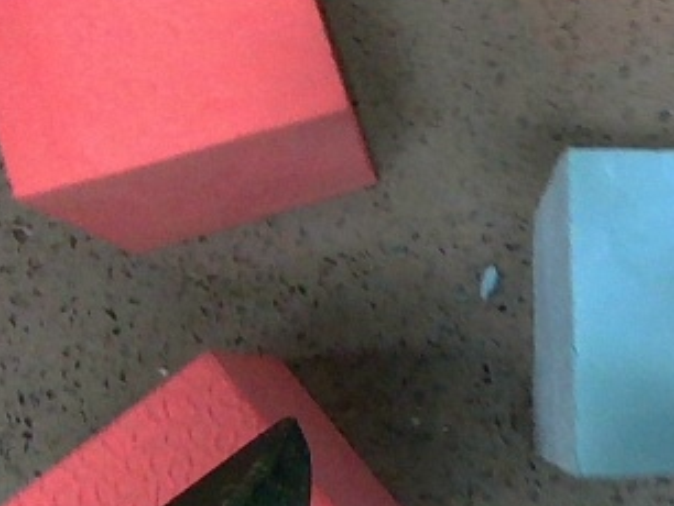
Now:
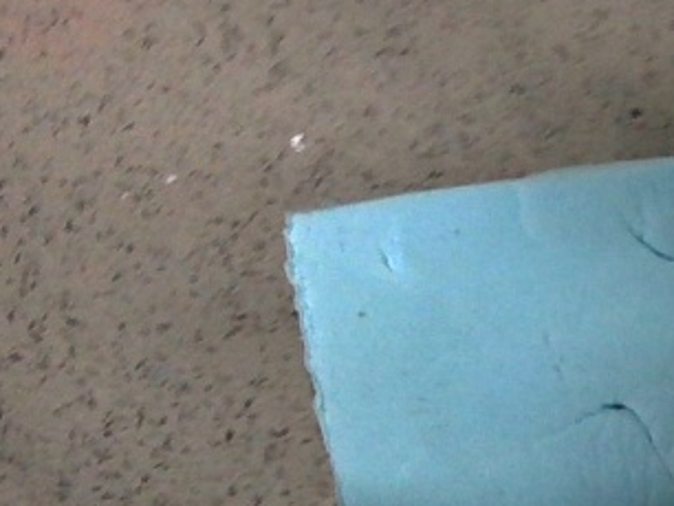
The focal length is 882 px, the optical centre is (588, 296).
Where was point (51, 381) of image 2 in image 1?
hidden
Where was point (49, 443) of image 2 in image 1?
hidden
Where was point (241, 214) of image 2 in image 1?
out of view
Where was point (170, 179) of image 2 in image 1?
out of view
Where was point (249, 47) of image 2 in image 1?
out of view
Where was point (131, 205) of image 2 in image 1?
out of view
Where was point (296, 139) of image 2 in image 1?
out of view
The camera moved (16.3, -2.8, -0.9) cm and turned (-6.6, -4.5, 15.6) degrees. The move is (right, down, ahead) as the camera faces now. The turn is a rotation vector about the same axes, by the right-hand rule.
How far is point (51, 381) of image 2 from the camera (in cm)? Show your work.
In image 1: hidden, so can't triangulate
Estimated depth ≈ 21.8 cm
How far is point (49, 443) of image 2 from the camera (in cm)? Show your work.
In image 1: hidden, so can't triangulate
Estimated depth ≈ 21.8 cm
